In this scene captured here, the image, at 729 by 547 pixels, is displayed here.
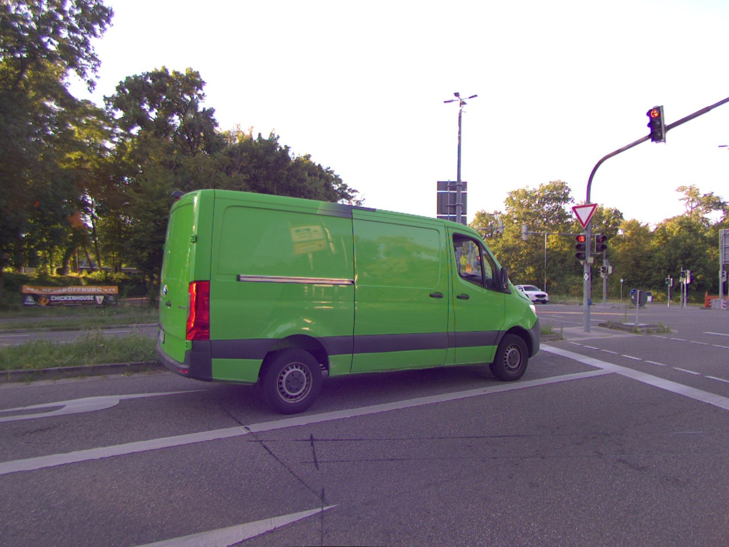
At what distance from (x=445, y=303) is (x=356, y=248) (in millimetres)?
1560

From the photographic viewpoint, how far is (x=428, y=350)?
19.7 feet

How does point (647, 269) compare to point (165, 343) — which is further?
point (647, 269)

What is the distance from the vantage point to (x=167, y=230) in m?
4.99

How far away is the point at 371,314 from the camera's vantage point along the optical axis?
542cm

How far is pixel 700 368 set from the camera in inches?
314

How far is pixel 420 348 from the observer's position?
19.3 feet

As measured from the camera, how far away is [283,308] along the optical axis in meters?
4.79

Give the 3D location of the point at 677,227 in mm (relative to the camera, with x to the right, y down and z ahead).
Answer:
(46511, -6589, 69494)

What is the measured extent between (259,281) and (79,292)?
21.1 meters

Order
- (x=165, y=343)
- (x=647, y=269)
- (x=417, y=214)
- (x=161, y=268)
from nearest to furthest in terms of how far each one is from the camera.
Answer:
(x=165, y=343) → (x=161, y=268) → (x=417, y=214) → (x=647, y=269)

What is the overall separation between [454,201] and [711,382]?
85.8 feet

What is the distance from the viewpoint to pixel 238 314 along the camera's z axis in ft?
14.9

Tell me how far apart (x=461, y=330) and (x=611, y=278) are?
67.7m

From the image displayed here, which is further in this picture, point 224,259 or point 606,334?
point 606,334

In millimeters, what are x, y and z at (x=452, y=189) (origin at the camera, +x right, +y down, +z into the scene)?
(6289, -5811, 32933)

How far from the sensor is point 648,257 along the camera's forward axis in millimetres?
64127

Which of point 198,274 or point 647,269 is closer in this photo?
point 198,274

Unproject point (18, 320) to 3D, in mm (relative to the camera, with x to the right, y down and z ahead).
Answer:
(-11605, 1505, 14445)

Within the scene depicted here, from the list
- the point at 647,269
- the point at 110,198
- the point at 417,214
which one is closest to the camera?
the point at 417,214

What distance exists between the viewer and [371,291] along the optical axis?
5.48 metres

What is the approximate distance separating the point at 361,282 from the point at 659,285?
69153mm

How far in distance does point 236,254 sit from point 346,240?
136 cm
